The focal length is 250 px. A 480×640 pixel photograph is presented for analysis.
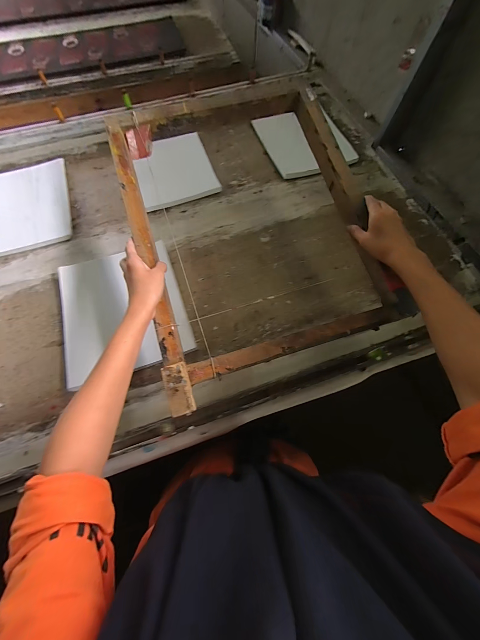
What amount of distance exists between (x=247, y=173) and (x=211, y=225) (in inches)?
7.74

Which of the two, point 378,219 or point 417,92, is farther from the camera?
point 417,92

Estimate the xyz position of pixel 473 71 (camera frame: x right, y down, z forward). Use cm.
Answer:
(68.7, -72.9, 74.7)

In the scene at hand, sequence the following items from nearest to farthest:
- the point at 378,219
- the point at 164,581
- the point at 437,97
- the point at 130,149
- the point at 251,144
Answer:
the point at 164,581
the point at 378,219
the point at 130,149
the point at 251,144
the point at 437,97

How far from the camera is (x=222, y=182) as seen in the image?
0.663 meters

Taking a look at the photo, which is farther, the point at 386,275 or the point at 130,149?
the point at 130,149

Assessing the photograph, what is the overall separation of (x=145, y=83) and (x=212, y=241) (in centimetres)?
84.4

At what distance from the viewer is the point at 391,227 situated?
14.65 inches

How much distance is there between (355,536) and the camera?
0.623ft

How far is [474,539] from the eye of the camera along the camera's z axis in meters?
0.184

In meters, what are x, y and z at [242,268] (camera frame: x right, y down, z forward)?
(0.006, -0.116, 0.559)

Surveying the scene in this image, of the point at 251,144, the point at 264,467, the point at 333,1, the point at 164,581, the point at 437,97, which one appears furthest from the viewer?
the point at 333,1

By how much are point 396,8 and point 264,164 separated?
33.43 inches

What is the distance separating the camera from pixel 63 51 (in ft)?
3.285

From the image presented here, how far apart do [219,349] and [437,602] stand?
15.32 inches

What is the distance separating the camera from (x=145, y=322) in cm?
33.7

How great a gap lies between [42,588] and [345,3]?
1.739 meters

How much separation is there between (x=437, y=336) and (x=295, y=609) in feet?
1.016

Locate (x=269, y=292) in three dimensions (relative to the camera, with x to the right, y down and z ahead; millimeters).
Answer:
(64, -58, 533)

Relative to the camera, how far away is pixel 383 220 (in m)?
0.382

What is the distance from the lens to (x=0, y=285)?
543mm

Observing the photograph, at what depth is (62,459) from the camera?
244 mm

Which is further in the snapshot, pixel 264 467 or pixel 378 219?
pixel 378 219
